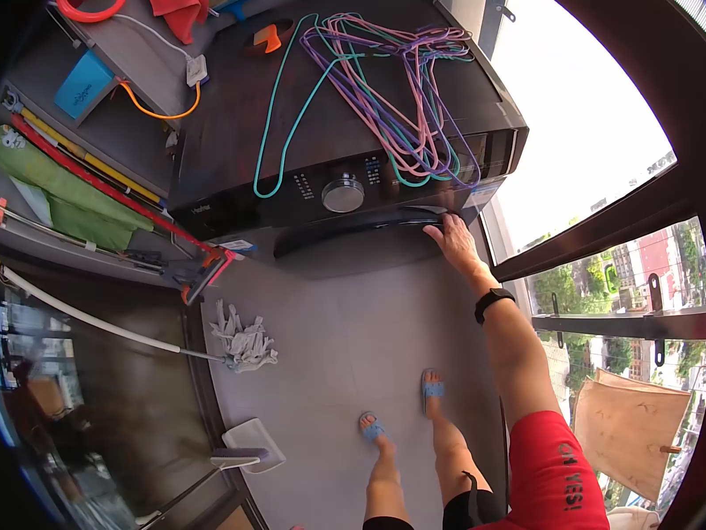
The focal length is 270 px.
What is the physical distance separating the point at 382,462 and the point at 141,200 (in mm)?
1209

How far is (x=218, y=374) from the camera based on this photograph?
4.134 ft

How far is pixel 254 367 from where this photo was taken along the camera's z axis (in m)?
1.112

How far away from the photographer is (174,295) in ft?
3.838

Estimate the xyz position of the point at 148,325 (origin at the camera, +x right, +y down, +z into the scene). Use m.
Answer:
(-1.009, 0.304, 1.027)

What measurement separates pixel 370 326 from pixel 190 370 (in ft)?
3.184

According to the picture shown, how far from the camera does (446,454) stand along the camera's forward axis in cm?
62.1

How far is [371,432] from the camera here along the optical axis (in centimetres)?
104.5

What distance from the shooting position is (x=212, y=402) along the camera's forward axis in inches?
46.17

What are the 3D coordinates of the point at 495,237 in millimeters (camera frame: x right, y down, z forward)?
(456, -86, 784)

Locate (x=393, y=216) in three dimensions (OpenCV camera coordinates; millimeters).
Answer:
(76, -92, 504)

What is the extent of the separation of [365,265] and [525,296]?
60.1cm

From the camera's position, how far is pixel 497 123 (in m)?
0.311

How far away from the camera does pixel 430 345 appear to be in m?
1.038

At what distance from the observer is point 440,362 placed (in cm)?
103.2
